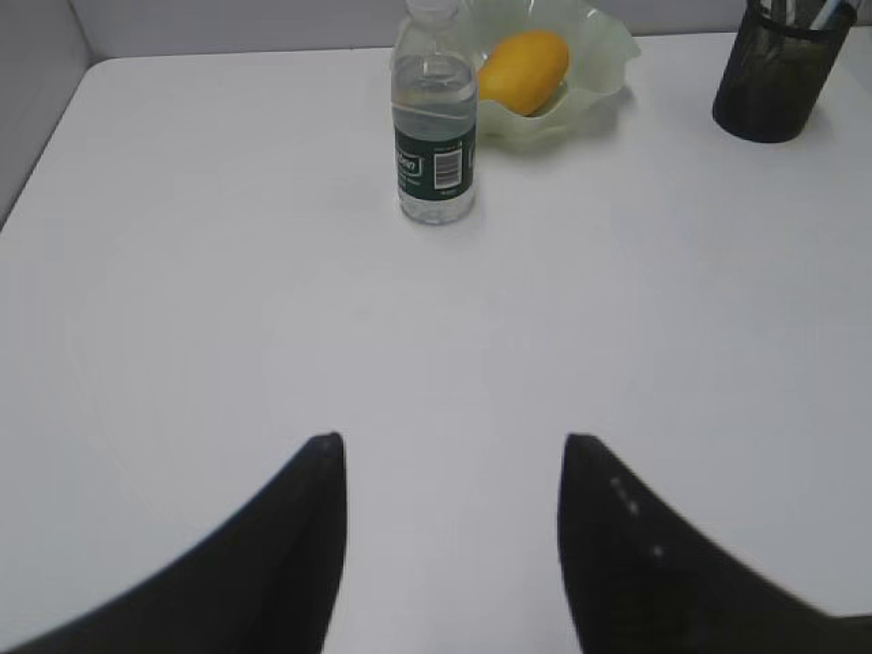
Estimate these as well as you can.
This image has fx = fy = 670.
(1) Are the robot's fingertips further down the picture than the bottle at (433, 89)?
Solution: Yes.
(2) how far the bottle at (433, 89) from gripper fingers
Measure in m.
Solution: ~0.357 meters.
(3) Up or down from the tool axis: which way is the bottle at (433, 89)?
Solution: Up.
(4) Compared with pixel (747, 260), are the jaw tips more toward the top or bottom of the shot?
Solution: Bottom.
